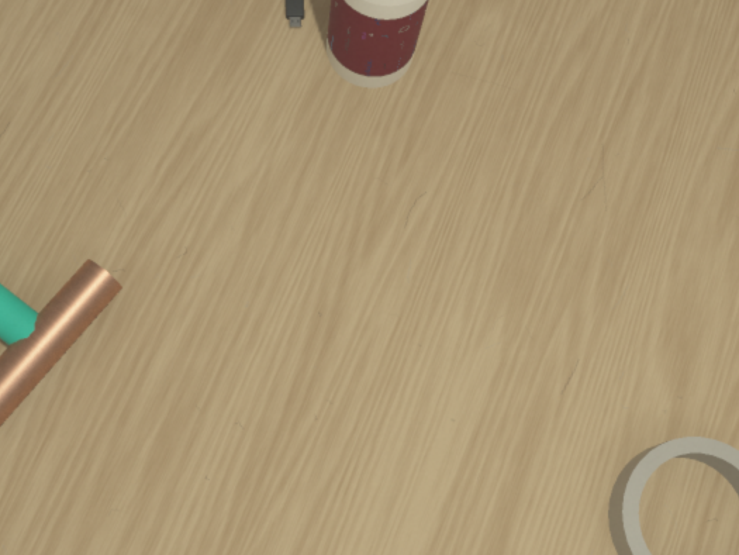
Question: Which has the lower depth value, the point at column 410, row 66 or the hammer seen at column 6, row 317?
A: the hammer seen at column 6, row 317
B: the point at column 410, row 66
Answer: A

Question: Which is closer to where the photo was taken from, the point at column 285, row 54 or the point at column 622, row 537?
A: the point at column 285, row 54
B: the point at column 622, row 537
Answer: B

Question: If you measured straight from the hammer seen at column 6, row 317 to the point at column 176, row 314 with a ruler, what would you get?
A: 14.3 cm
B: 20.9 cm
C: 9.8 cm
D: 30.4 cm
Answer: C

Question: Let me know whether the point at column 356, row 30 is farther from the camera than 29 cm.
A: No
B: Yes
Answer: B

Question: Please tell me the depth of the point at column 335, row 37 as seen from the camera.
A: 93.2 cm
B: 60.4 cm
C: 39.1 cm
Answer: B

Question: dist the point at column 285, row 54 to the point at column 622, row 537?
A: 59.3 cm
B: 23.6 cm
C: 14.8 cm
D: 37.4 cm
Answer: D

Question: Tell me the distance from the camera to the point at column 179, row 502.
A: 94.0 cm
B: 31.5 cm
C: 162.4 cm
D: 54.5 cm
Answer: D

